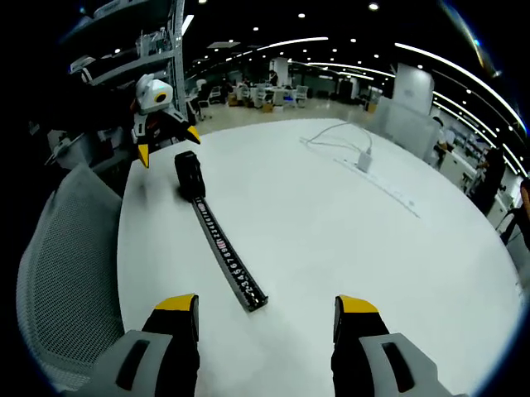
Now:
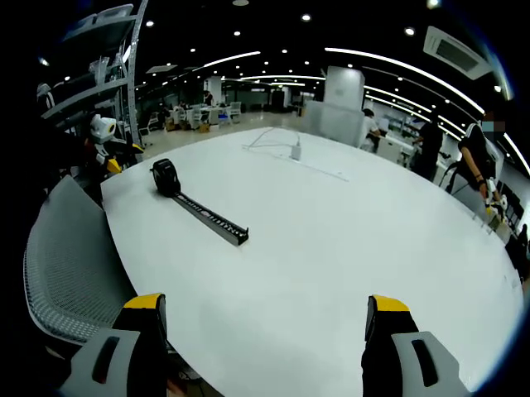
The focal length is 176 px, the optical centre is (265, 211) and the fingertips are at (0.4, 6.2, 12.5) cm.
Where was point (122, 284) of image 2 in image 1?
[115, 313]
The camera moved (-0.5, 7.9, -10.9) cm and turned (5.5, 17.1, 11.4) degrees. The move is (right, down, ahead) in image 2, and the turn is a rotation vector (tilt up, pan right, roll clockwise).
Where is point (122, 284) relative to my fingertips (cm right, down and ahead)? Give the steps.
Same point in image 1: (115, 313)
Lens distortion: too large to triangulate
Depth ≈ 19.1 cm
Right of the camera ≈ -22.5 cm
Down from the camera ≈ 11.6 cm
Offset = (right, down, depth) - fingertips = (-22.5, 11.6, 19.1) - (0.4, 6.2, 12.5) = (-22.9, 5.4, 6.6) cm
Would the fingertips close on that exact spot? no
